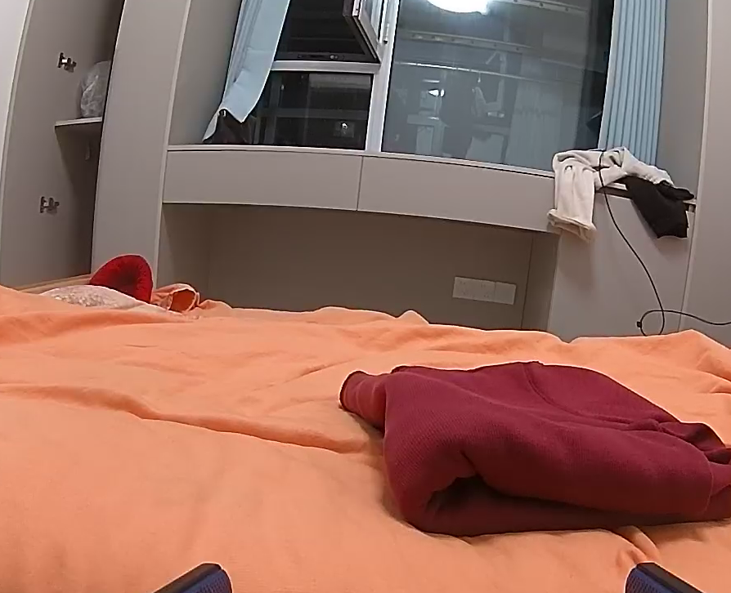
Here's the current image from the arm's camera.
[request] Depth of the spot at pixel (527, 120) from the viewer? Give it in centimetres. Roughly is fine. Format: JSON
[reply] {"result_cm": 279}
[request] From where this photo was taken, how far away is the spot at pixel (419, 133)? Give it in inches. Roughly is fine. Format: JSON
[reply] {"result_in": 110}
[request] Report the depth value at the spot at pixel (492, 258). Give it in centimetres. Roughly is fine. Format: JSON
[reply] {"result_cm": 252}
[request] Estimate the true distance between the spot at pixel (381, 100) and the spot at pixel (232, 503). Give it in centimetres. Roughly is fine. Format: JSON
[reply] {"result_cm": 259}
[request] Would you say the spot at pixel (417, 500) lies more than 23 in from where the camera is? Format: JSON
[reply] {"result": false}
